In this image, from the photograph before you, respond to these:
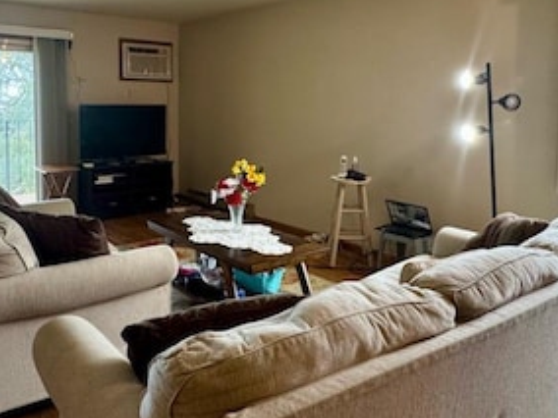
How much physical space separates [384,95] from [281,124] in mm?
1294

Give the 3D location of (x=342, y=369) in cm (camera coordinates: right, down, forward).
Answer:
(12, 32, 114)

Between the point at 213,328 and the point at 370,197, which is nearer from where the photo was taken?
the point at 213,328

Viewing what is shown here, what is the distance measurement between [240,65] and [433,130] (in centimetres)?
248

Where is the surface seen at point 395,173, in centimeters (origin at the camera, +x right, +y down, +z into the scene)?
(94, -32, 434)

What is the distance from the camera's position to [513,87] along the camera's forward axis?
3.54 meters

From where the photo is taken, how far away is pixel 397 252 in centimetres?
424

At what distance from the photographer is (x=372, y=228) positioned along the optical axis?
4.57m

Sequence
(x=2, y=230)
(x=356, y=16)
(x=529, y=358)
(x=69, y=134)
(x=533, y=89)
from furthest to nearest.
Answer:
(x=69, y=134), (x=356, y=16), (x=533, y=89), (x=2, y=230), (x=529, y=358)

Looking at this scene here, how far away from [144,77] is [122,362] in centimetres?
541

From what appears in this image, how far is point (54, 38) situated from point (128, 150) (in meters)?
1.51

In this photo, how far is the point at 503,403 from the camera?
159cm

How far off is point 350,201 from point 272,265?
2.06 meters

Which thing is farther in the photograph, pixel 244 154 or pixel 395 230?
pixel 244 154

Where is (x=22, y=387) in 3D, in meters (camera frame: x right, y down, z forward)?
(-1.04, 0.70, 2.13)

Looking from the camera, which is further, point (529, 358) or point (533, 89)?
point (533, 89)

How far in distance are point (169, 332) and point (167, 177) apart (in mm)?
5030

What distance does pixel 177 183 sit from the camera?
22.3 ft

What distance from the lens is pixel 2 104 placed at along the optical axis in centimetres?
522

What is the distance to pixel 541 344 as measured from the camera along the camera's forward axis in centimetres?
164

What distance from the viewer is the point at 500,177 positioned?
372 cm

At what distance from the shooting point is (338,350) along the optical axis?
3.73ft

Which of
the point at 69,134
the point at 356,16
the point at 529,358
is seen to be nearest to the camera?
the point at 529,358
